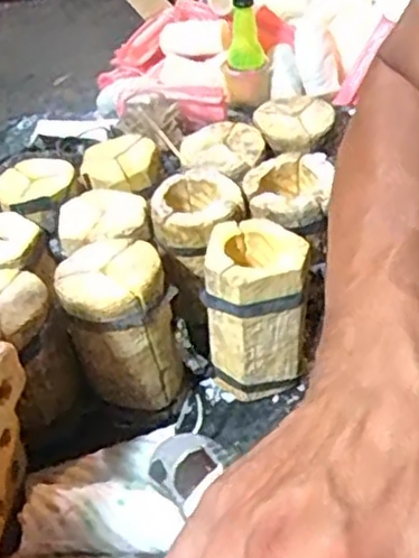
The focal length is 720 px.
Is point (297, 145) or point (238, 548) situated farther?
point (297, 145)

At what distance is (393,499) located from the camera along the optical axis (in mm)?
224

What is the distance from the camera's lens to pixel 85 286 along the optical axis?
24.16 inches

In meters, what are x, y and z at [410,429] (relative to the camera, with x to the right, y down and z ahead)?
(0.070, 0.052, 0.243)

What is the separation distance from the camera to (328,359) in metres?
0.287

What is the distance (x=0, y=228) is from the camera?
701 mm

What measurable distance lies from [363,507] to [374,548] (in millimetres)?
14

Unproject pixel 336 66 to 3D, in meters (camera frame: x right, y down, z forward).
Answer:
(0.191, -0.315, 1.072)

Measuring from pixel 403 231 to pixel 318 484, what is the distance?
0.131 meters

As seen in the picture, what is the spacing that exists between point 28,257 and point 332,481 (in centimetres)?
50.6

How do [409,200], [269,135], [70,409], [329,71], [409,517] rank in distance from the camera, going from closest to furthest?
[409,517] → [409,200] → [70,409] → [269,135] → [329,71]

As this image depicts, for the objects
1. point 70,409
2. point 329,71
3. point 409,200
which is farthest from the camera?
point 329,71

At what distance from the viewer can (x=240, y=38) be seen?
42.13 inches

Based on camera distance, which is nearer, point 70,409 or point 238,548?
point 238,548

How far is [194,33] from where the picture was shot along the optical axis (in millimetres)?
1226

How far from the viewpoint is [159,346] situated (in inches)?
25.37

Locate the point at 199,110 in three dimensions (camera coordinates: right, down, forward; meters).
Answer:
(-0.011, -0.231, 1.002)

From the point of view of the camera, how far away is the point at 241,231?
650mm

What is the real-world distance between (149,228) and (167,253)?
0.032 m

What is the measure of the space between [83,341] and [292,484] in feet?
1.379

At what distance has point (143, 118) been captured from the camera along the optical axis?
37.68 inches

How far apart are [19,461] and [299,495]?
0.416 meters

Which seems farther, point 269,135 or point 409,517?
point 269,135
